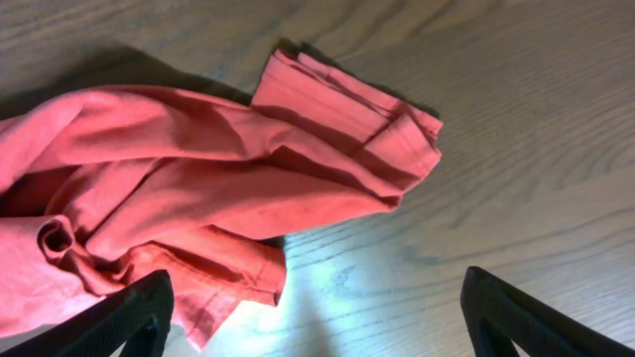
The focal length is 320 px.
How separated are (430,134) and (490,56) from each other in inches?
3.13

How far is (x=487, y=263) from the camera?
1.078ft

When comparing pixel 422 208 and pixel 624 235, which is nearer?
pixel 422 208

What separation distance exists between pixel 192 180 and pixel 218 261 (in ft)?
0.253

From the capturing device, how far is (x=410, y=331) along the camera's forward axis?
0.342m

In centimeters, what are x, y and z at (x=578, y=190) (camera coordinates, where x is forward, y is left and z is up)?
(31.7, -26.3, -1.4)

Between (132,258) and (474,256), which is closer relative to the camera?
(132,258)

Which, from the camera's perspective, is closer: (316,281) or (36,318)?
(36,318)

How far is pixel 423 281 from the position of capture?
0.324m

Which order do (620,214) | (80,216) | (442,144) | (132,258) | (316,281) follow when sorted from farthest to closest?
(620,214) > (316,281) > (442,144) > (132,258) > (80,216)

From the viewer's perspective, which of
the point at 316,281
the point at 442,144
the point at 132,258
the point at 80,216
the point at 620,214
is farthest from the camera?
the point at 620,214

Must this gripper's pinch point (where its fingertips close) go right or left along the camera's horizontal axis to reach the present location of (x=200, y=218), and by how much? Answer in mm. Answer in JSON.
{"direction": "left", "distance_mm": 76}

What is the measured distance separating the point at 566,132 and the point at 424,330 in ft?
0.792

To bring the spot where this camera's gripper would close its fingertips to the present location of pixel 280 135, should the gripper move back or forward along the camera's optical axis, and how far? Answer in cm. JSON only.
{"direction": "forward", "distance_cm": 14.5}

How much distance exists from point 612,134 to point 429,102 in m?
0.192

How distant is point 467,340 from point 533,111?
0.836 ft

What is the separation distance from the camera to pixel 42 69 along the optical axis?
0.220 meters

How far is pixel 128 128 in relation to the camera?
0.677 ft

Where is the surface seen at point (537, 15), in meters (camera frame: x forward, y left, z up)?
(0.257, -0.180, 0.131)

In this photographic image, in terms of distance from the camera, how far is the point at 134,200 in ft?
0.692

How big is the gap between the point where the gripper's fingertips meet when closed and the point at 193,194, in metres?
0.147

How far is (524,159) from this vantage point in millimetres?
297

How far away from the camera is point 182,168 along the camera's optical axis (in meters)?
0.219

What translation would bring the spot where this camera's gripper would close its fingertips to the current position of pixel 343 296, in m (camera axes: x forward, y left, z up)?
(0.220, -0.029, -0.082)

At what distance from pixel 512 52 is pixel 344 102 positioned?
0.483 feet

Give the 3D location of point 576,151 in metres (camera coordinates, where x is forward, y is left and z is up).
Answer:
(0.302, -0.249, 0.024)

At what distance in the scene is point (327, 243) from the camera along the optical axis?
29.5 centimetres
